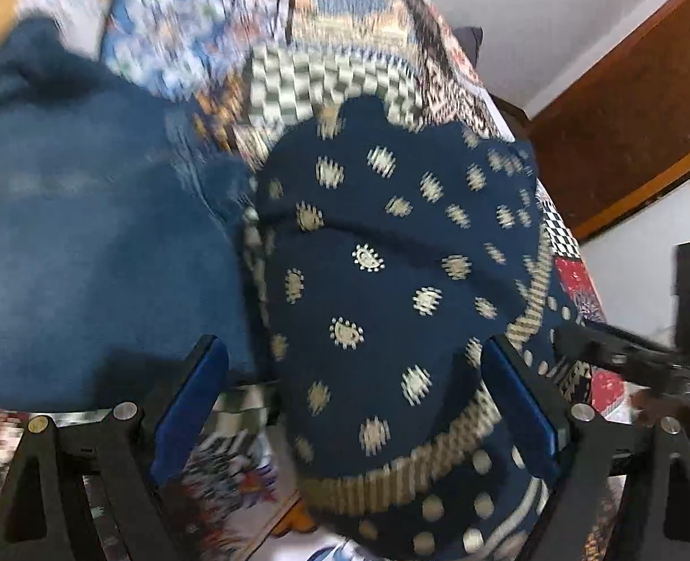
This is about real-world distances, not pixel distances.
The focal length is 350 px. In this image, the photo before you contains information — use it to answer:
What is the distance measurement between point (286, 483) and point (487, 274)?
0.14m

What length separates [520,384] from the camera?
0.08m

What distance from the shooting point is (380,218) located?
132 millimetres

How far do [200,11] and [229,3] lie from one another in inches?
1.52

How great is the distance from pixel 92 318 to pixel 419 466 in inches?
7.14

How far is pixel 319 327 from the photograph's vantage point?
12.7 cm

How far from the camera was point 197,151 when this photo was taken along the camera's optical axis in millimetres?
233

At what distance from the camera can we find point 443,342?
4.85 inches

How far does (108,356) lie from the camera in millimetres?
157

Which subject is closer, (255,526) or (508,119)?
(255,526)

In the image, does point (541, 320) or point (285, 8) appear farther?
point (285, 8)

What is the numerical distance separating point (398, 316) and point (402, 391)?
0.03m

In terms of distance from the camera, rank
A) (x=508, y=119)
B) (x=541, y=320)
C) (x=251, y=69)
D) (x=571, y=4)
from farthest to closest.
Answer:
(x=508, y=119) → (x=571, y=4) → (x=251, y=69) → (x=541, y=320)

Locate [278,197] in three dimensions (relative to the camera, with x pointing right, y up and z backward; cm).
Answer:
(-2.8, 3.5, -14.3)

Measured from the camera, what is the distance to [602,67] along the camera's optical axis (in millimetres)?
1280

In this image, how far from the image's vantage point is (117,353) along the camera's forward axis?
15.9 cm

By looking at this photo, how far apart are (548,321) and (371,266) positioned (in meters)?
0.11

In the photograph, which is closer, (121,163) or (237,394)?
(237,394)

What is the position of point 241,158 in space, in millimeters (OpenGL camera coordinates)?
(-78, 89, -238)

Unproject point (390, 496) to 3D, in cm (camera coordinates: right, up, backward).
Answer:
(1.6, -7.9, -10.8)

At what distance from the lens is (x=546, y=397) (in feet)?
0.25

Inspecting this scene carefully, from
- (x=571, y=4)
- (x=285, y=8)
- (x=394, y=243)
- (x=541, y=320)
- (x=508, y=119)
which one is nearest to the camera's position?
(x=394, y=243)

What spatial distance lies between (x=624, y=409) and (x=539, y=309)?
1.191ft
